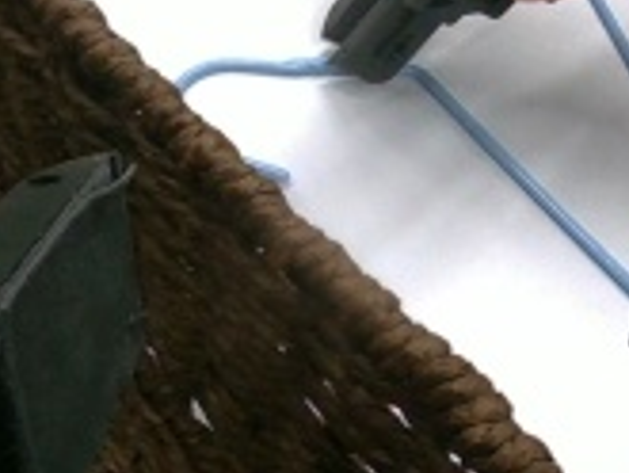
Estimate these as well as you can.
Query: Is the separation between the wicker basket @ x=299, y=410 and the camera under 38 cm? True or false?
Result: True
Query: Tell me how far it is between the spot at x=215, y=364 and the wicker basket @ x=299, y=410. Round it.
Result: About 3 cm, straight-line.
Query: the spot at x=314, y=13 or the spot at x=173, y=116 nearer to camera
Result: The spot at x=173, y=116, it seems.
